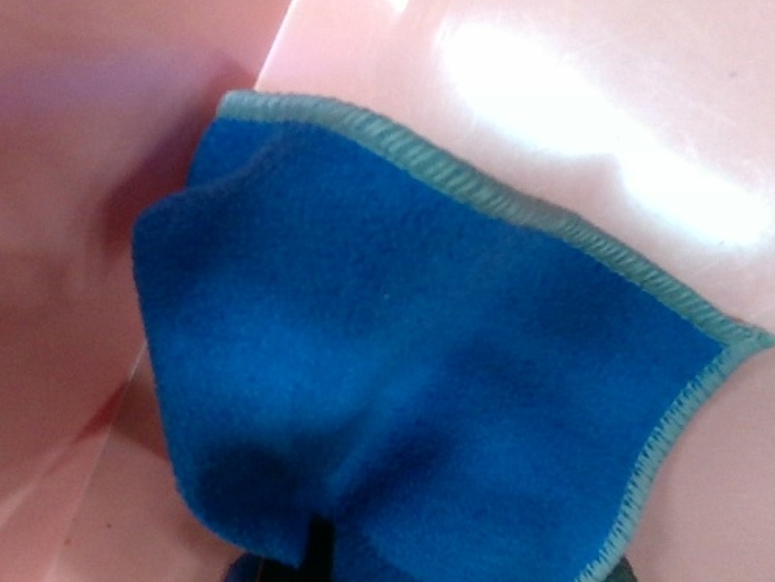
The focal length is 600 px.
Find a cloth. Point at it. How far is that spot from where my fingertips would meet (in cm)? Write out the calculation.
Where the fingertips would meet: pixel (303, 554), depth ~ 16.4 cm
Cloth: pixel (417, 382), depth ~ 14.7 cm
Forward = object depth - fingertip depth = 14.7 - 16.4 = -1.7 cm
Right of the fingertips ~ 2.9 cm
Down from the fingertips ~ -4.8 cm
Distance = sqrt(forward**2 + right**2 + down**2) = sqrt((-1.7)**2 + 2.9**2 + (-4.8)**2) = 5.9 cm
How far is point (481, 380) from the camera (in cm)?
14.7
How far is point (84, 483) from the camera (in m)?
0.20
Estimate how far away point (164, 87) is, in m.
0.13
